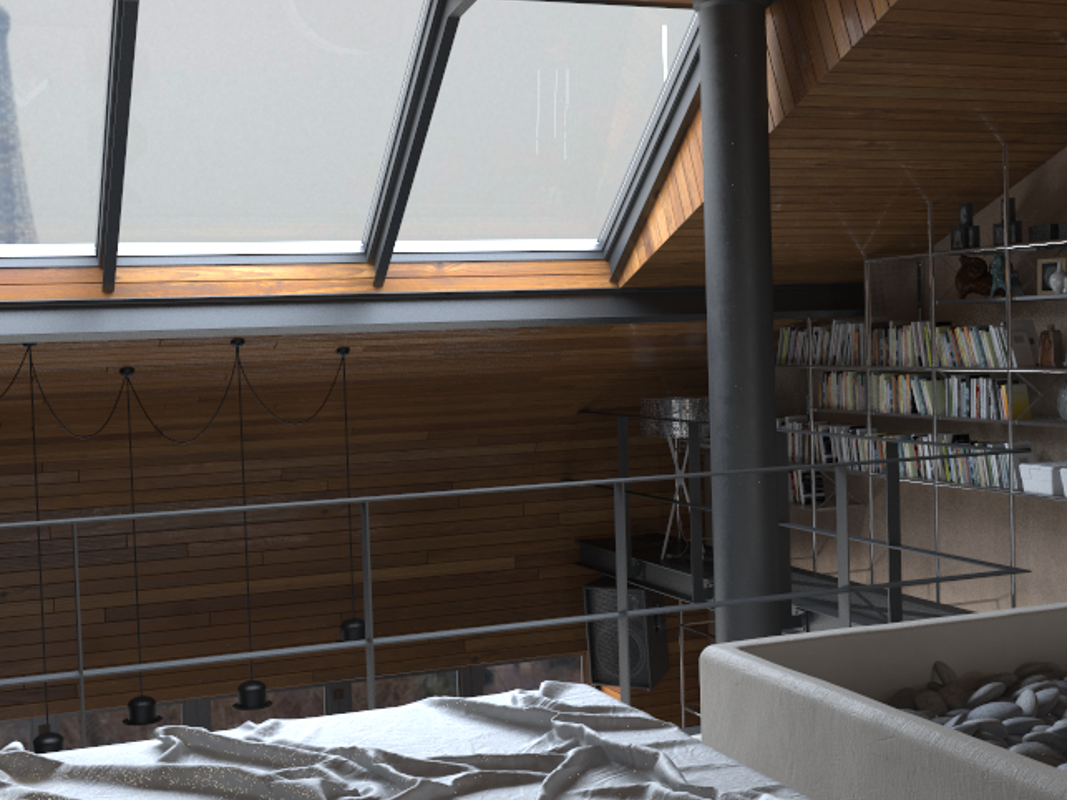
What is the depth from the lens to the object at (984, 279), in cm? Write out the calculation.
Edges: (954, 280), (1018, 275)
Real size across the view ≈ 31.5 cm
Size in the image = √((1018 - 954)² + (280 - 275)²) = 64 px
Focal length ≈ 1470 px
Distance from the camera = focal length · real size / size in the image = 1470 · 31.5 / 64 = 723.5 cm
